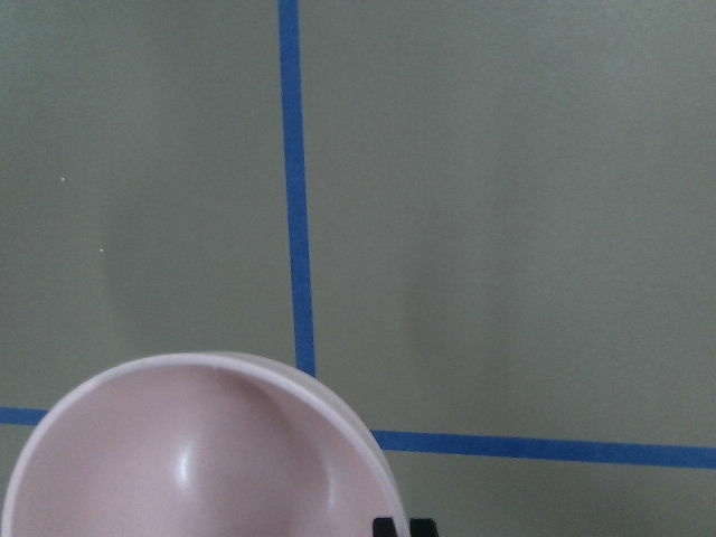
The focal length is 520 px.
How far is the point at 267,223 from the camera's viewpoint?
0.258 m

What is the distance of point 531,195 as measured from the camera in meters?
0.235

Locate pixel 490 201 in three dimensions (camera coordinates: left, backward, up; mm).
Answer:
(-61, -239, 30)

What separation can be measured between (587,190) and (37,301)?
0.292 m

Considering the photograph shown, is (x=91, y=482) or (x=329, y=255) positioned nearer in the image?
(x=91, y=482)

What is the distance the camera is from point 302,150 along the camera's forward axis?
0.252 meters

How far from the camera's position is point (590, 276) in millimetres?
234

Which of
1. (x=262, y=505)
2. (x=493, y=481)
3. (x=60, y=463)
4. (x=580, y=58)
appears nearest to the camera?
(x=60, y=463)

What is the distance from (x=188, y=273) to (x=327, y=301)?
7.5 cm

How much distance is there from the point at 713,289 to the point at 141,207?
0.276 meters

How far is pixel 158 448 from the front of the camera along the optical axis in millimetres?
188

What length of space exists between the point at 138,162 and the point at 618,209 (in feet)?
0.772

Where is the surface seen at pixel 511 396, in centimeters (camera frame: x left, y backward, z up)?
(-7.3, -24.5, -6.2)

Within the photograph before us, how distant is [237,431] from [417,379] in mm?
95

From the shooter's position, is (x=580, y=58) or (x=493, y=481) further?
(x=493, y=481)

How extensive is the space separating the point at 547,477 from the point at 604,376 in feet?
0.182

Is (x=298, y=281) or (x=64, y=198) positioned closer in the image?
(x=298, y=281)

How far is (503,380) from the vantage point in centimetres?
24.5

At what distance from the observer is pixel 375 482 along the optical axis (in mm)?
181

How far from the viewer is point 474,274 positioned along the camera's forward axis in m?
0.243

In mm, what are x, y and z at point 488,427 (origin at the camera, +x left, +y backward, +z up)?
(-63, -249, -78)

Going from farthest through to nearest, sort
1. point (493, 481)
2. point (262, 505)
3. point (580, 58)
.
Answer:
point (493, 481)
point (580, 58)
point (262, 505)

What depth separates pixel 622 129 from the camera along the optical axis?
8.92 inches
